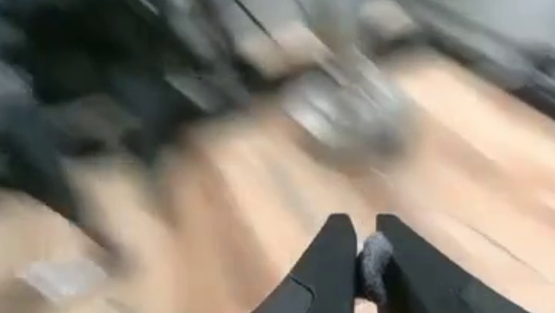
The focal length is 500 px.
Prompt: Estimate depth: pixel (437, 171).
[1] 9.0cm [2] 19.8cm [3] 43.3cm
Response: [3]

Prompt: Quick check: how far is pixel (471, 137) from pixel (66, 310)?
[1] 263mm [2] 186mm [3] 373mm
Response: [3]

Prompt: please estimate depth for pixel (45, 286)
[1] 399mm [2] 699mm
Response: [1]

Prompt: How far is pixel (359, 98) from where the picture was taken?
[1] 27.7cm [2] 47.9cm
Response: [2]

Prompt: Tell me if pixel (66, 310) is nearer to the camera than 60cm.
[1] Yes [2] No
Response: [1]

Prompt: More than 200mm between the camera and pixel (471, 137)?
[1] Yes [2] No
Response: [1]

